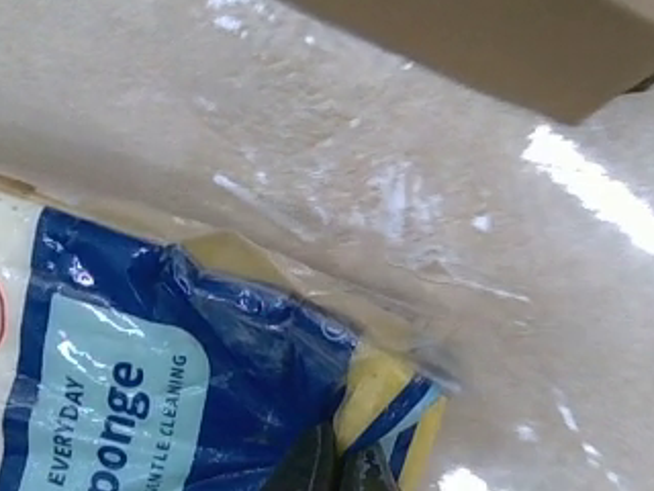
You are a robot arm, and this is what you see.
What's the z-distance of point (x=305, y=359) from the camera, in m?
approximately 0.124m

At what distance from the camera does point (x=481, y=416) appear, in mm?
approximately 176mm

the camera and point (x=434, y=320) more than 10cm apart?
yes

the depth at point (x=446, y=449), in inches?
approximately 7.0in

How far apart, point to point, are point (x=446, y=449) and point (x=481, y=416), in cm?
approximately 1.1cm

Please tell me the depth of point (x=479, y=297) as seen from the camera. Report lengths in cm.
approximately 17.4cm

